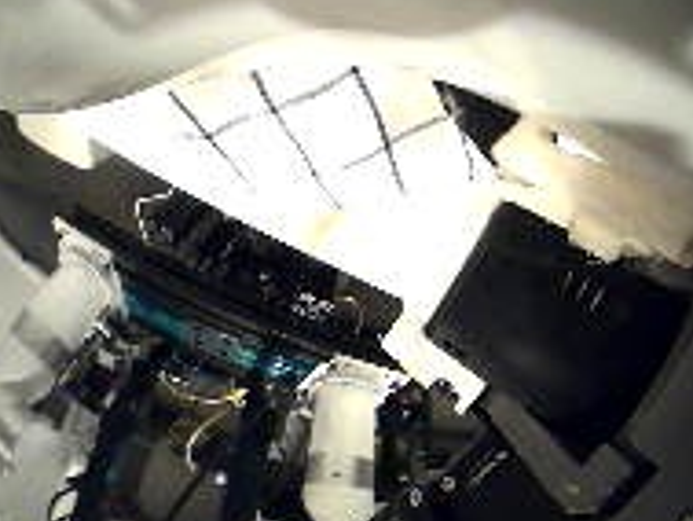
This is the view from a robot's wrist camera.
**Question:** If you measured from the camera, would the point at (155,133) or the point at (317,478) be closer?
**Answer:** The point at (155,133).

**Question:** Depth of the point at (185,339) from the viewer? Roughly is fine.
**Answer:** Roughly 42 cm.

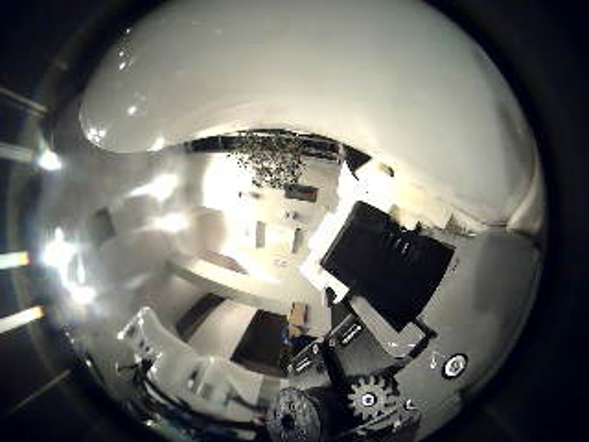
**Question:** Depth of the point at (183,304) from the viewer? Roughly is fine.
**Answer:** Roughly 296 cm.

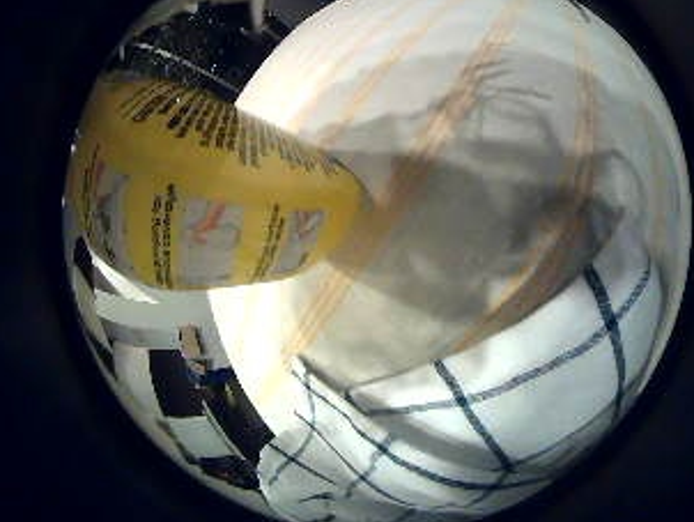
**Question:** Depth of the point at (474,120) from the viewer? Roughly is fine.
**Answer:** Roughly 4 cm.

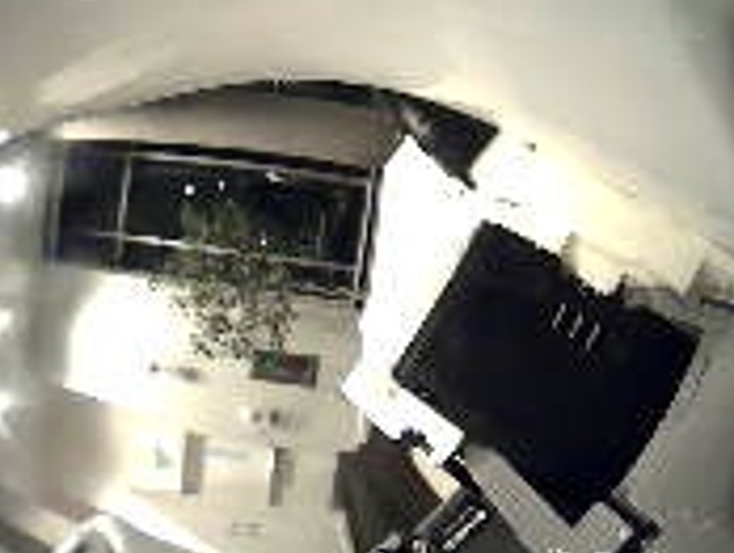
**Question:** Depth of the point at (149,158) from the viewer? Roughly is fine.
**Answer:** Roughly 298 cm.

